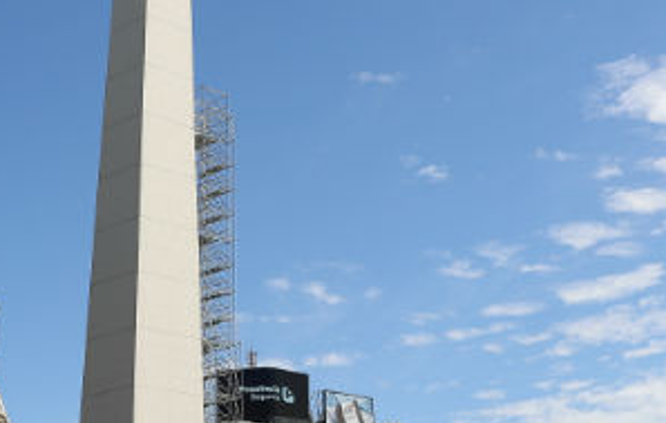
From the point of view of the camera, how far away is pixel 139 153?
32.8 m

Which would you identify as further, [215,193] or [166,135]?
[215,193]

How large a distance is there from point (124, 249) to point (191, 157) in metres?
3.66

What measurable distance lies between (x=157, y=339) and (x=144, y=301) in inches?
43.6

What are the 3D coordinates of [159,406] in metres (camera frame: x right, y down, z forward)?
(-4.66, 5.25, 30.43)

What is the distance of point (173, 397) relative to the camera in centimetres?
3080

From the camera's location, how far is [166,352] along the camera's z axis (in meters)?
31.1

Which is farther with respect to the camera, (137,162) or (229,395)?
(229,395)

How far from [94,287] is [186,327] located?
9.36 feet

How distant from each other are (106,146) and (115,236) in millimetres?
2986

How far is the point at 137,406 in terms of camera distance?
1181 inches

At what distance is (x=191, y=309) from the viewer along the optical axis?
32.1m

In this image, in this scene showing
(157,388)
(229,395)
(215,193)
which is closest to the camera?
(157,388)

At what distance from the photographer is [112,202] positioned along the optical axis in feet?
108

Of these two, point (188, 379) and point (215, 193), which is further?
point (215, 193)

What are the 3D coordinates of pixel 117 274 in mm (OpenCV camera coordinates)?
(-5983, 1766, 31797)

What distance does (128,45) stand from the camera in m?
34.7

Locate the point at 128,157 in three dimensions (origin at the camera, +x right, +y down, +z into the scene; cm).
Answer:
(-584, -150, 3303)

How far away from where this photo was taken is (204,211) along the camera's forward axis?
208 feet

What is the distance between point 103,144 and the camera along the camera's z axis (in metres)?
33.9

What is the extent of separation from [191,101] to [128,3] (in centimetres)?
352

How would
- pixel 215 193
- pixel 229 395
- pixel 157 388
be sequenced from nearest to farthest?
pixel 157 388, pixel 215 193, pixel 229 395

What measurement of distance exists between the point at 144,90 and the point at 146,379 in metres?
8.59
